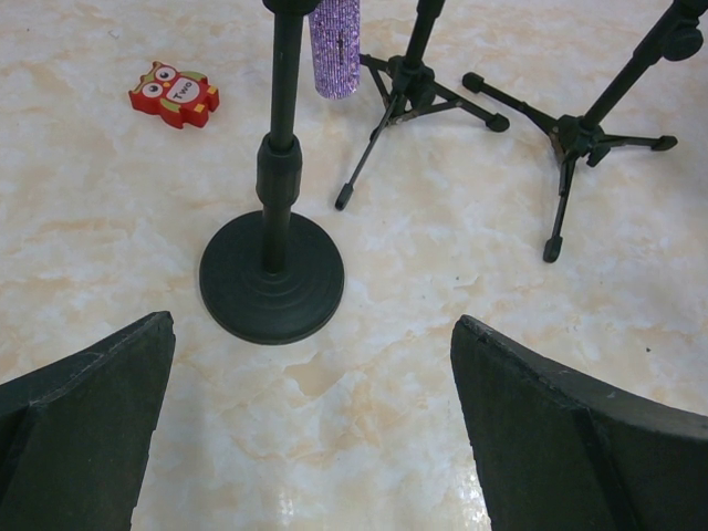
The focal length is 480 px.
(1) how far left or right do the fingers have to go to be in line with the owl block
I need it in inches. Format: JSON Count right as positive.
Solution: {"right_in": -4.7}
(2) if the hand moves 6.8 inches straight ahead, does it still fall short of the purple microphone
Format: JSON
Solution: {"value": true}
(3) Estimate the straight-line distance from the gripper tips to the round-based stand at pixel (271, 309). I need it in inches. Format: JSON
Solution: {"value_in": 7.7}
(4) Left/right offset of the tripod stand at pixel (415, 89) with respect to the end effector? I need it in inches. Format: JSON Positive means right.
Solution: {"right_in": 3.5}
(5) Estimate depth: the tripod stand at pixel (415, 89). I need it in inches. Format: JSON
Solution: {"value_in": 15.7}
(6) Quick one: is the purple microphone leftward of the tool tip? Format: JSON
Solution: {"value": false}
